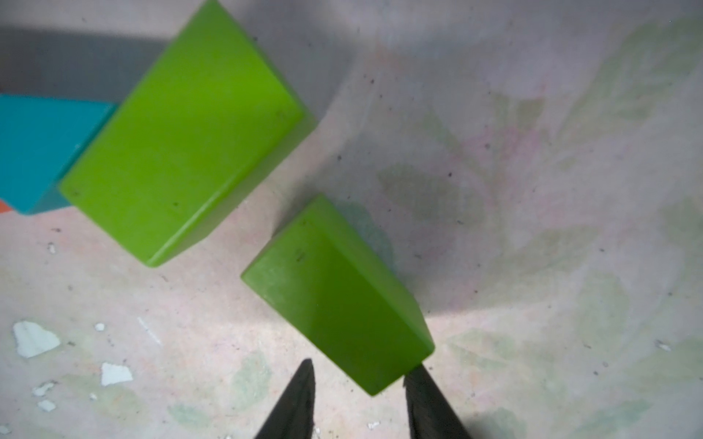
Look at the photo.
Q: What's the distance between the gripper's fingertips and the green brick at (x=318, y=275)?
A: 4.6 cm
